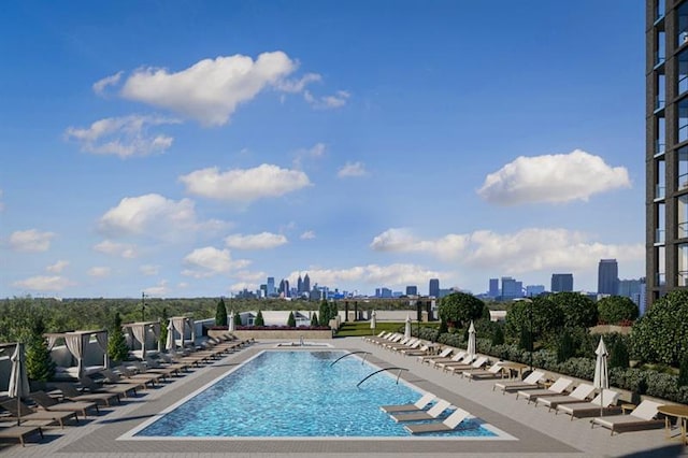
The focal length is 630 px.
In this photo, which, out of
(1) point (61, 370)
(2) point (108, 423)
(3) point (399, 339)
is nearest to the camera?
(2) point (108, 423)

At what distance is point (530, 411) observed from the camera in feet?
52.6

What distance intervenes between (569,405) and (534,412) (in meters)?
0.96

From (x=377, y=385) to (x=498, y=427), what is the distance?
25.4 feet

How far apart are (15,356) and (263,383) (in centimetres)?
893

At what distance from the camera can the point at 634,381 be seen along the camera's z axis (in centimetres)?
1608

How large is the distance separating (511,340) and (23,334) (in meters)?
24.5

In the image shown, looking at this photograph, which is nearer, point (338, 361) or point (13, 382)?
point (13, 382)

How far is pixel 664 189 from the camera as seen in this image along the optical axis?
30750 millimetres

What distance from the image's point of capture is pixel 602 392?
14.7m

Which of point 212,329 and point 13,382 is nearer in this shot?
point 13,382

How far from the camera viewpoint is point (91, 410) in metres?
15.9

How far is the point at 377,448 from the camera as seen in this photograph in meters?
12.0

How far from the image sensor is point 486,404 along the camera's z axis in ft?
55.5

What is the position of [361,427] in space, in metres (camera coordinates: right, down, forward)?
(0.40, 4.51, 14.25)

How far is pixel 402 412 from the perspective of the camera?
15617 millimetres

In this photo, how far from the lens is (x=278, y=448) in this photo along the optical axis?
12.0m

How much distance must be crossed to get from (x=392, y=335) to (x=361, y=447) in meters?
24.1

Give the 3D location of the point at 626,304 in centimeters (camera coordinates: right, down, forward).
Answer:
(1531, 411, 3403)

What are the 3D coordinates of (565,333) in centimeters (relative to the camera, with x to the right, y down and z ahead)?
(721, 341, 2038)

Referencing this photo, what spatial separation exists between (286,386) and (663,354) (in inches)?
455

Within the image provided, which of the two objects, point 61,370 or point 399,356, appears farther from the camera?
point 399,356

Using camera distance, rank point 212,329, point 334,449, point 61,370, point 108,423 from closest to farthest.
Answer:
point 334,449 < point 108,423 < point 61,370 < point 212,329
